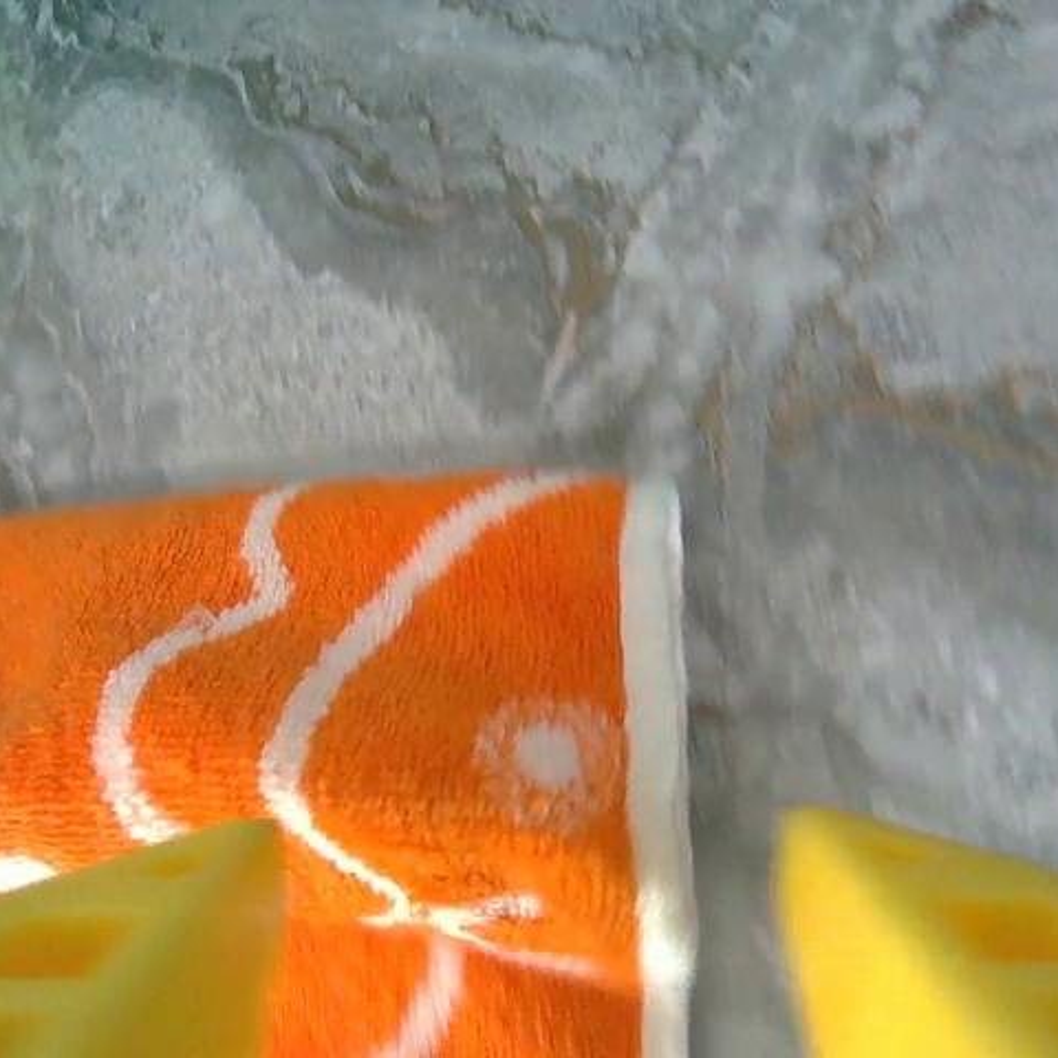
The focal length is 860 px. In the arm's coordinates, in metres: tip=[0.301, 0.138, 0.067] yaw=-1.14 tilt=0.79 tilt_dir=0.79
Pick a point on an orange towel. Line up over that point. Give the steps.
Orange towel: at (424, 673)
Going straight down, the gripper lands at: (603, 838)
Error right in the picture ≈ -0.026 m
Error up in the picture ≈ 0.024 m
Picture right, in the arm's axes = (cos(yaw), sin(yaw)) = (cos(-1.14), sin(-1.14)) = (0.418, -0.909)
Picture up, in the arm's axes = (-sin(yaw), cos(yaw)) = (0.909, 0.418)
Move = error right × picture right + error up × picture up = -0.026 × (0.418, -0.909) + 0.024 × (0.909, 0.418) = (0.011, 0.034) m
Goal = tip + move = (0.301, 0.138) + (0.011, 0.034) = (0.312, 0.172) m
Length of the move = √(0.011² + 0.034²) = 0.036 m
Lined up before the move (within 0.02 m)? 0.036 ≥ 0.02, so no
